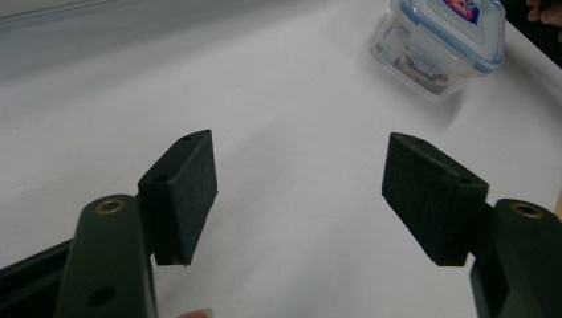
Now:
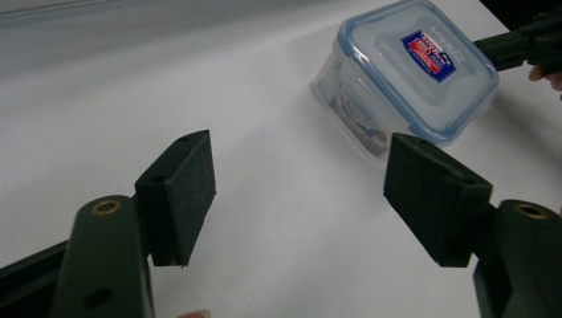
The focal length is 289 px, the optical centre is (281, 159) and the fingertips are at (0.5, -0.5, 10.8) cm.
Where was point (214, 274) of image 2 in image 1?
[216, 274]
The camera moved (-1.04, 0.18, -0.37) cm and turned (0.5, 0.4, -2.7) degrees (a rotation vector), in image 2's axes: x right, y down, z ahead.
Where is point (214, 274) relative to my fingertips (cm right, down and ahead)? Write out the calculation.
Match in image 1: (216, 274)
Lens distortion: small
Without the rotation = (216, 274) rotated by (-0.5, -0.4, 2.7) degrees = (208, 274)
Disparity in x = 208 - 214 = -6 px, too small to triangulate
Depth ≈ 13.0 cm
Right of the camera = (x - centre x) × depth / focal length = (214 - 281) × 13.0 / 289 = -3.0 cm
Down from the camera = (y - centre y) × depth / focal length = (274 - 159) × 13.0 / 289 = 5.2 cm
From the fingertips = (right, down, depth) - fingertips = (-3.0, 5.2, 13.0) - (0.5, -0.5, 10.8) = (-3.5, 5.7, 2.2) cm
Is that point where the fingertips would close? no
